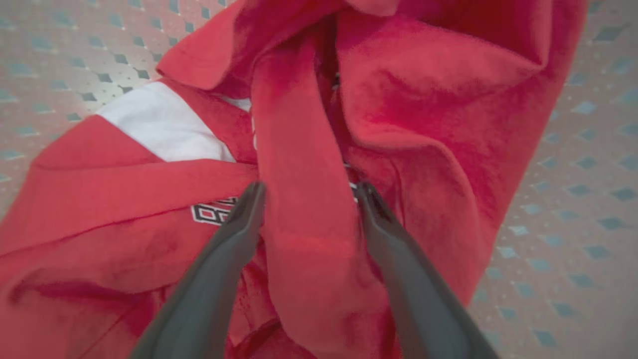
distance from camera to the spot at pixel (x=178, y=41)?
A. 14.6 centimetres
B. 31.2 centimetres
A.
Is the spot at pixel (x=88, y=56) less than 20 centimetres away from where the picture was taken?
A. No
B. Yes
B.
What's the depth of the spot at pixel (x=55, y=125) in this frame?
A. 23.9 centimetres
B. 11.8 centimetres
B.
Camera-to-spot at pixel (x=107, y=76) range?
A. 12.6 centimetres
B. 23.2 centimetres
A.
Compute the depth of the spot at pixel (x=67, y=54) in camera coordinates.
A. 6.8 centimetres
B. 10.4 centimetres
B.
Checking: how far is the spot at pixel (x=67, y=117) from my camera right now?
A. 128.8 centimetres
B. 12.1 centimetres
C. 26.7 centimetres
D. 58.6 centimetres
B.
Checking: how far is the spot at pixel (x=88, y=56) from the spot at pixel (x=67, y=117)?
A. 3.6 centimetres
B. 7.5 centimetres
A.
